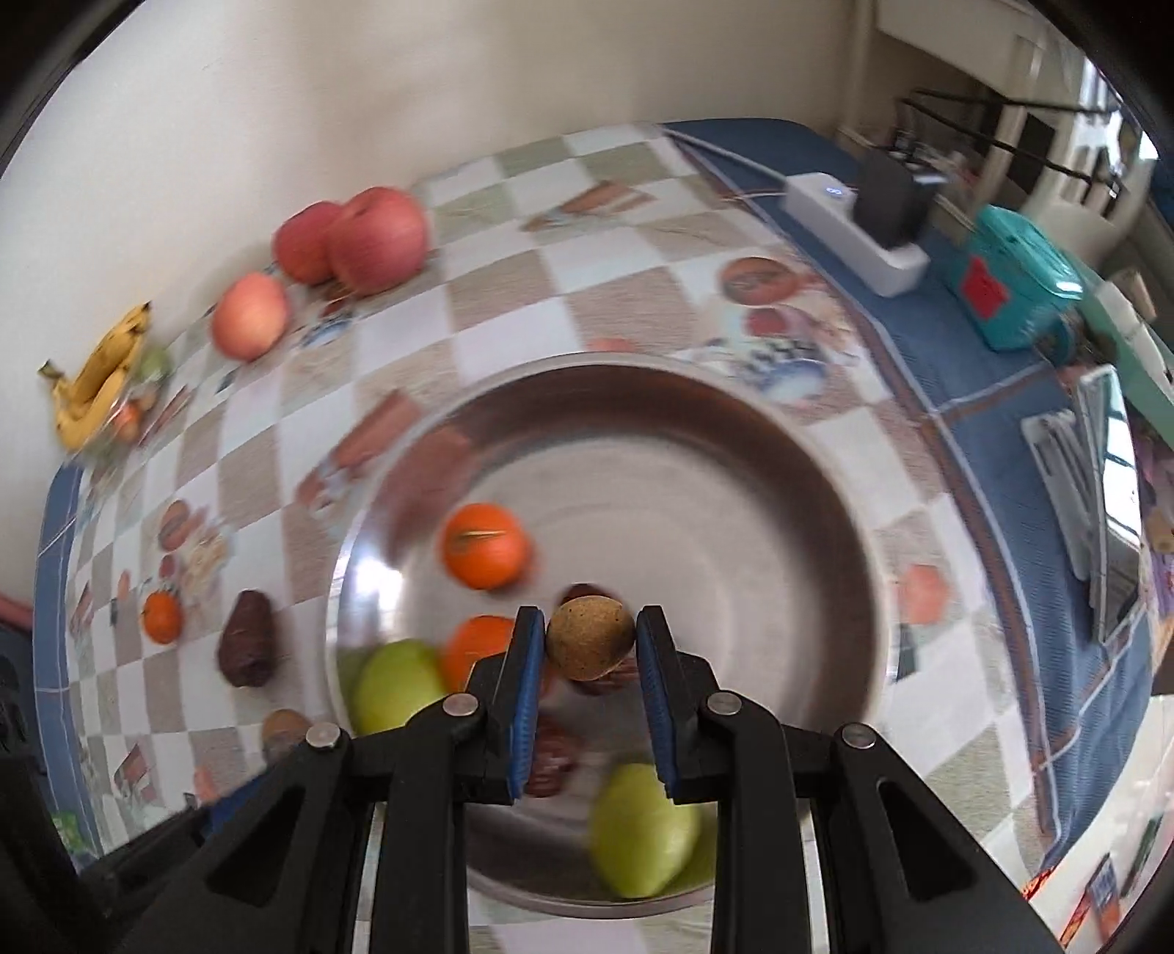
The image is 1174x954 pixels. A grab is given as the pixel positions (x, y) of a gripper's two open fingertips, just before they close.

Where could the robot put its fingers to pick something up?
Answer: [[234, 700], [287, 582]]

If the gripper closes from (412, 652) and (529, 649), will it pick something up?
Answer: No

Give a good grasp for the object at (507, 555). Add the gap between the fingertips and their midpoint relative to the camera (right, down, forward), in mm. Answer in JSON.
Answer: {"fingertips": [[434, 556], [550, 547]], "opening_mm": 54, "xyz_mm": [-41, 20, 192]}

